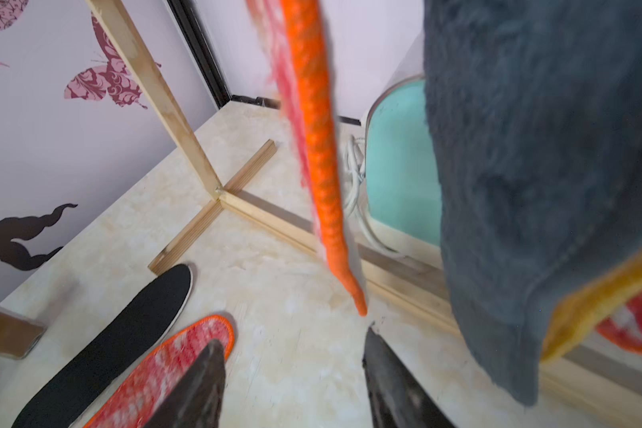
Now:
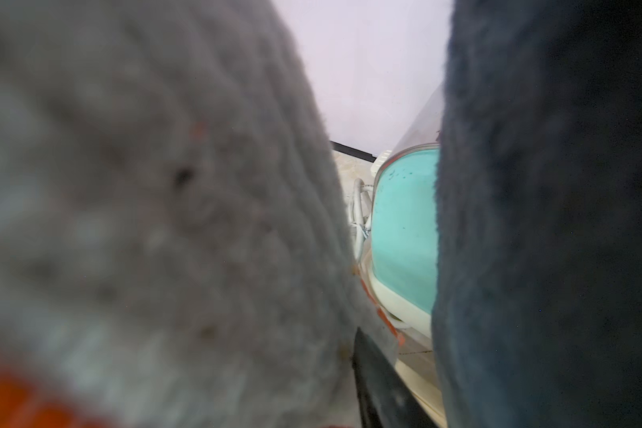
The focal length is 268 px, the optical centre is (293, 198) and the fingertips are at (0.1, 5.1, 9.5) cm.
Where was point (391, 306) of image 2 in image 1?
[385, 239]
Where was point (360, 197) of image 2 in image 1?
[353, 149]
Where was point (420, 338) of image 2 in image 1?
[414, 264]
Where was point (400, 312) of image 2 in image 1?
[394, 243]
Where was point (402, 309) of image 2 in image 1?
[395, 240]
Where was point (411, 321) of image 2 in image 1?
[406, 250]
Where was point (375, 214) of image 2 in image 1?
[369, 155]
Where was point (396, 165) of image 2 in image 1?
[385, 102]
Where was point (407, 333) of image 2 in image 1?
[403, 262]
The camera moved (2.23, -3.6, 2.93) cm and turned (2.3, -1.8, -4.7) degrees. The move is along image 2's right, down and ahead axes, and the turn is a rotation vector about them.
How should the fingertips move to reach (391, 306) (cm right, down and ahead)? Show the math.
In image 1: (385, 239)
Lens distortion: small, but non-square pixels can throw off triangulation
Depth by eye ≈ 26.6 cm
Right of the camera ≈ 9.7 cm
Down from the camera ≈ 10.0 cm
From the fingertips = (right, down, depth) - fingertips = (9.7, 10.0, 26.6) - (0.1, 5.1, 9.5) = (9.6, 4.9, 17.1) cm
Between the fingers? no
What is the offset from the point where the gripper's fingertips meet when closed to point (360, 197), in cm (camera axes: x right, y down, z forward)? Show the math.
In image 1: (353, 149)
Lens distortion: small, but non-square pixels can throw off triangulation
Depth by eye ≈ 28.4 cm
Right of the camera = (x - centre x) * depth / focal length = (360 - 293) * 28.4 / 268 = 7.1 cm
Down from the camera = (y - centre y) * depth / focal length = (197 - 198) * 28.4 / 268 = -0.1 cm
From the fingertips = (right, down, depth) - fingertips = (7.1, -0.1, 28.4) - (0.1, 5.1, 9.5) = (7.0, -5.2, 18.9) cm
Between the fingers? no
